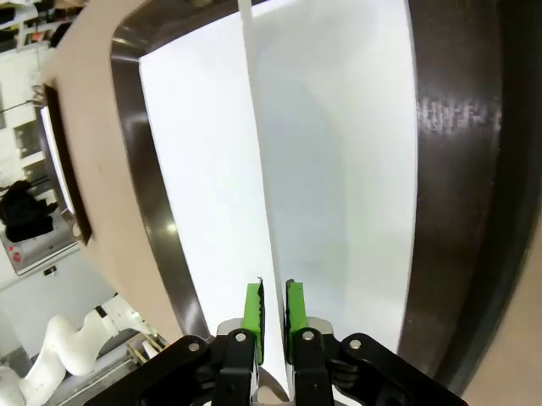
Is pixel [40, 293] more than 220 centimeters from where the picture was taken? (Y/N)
Y.

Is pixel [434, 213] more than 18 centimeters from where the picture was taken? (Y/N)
N.

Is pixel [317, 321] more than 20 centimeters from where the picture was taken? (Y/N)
N.

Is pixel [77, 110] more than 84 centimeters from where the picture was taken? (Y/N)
N.

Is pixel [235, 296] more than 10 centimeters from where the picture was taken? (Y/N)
Y.

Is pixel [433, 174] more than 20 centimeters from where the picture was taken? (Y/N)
N.

